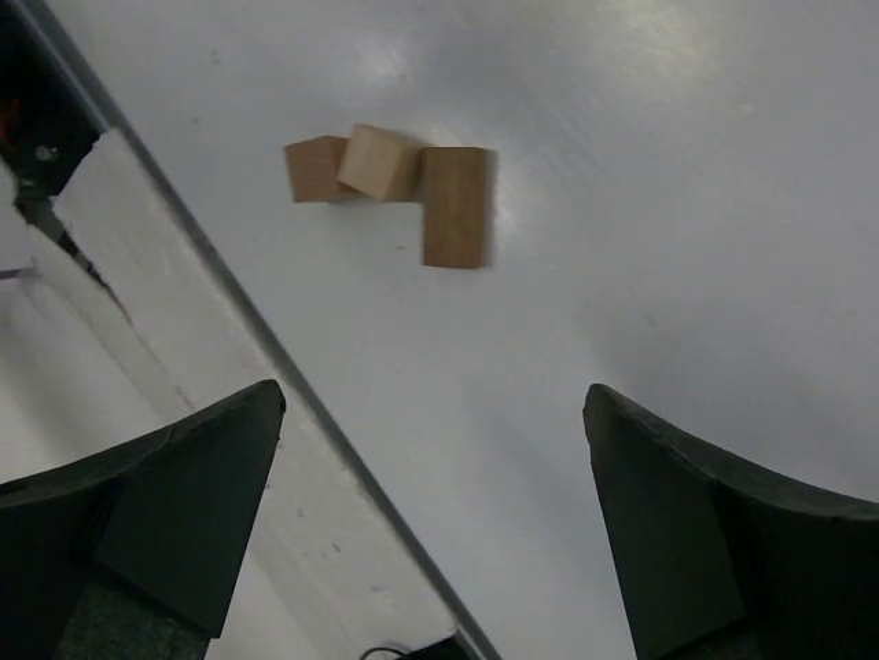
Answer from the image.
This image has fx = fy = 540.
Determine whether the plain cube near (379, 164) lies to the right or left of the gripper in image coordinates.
left

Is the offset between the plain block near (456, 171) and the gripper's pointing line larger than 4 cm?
no

